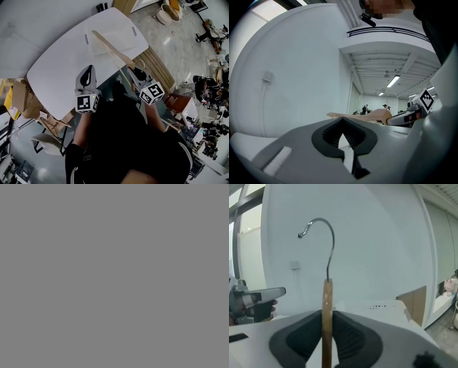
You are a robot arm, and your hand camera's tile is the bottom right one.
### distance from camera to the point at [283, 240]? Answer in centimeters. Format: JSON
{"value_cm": 70.0}

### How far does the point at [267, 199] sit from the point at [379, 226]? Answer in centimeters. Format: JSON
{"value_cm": 137.7}

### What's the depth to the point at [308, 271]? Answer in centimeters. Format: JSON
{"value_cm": 79.2}

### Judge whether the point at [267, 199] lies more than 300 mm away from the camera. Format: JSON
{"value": true}

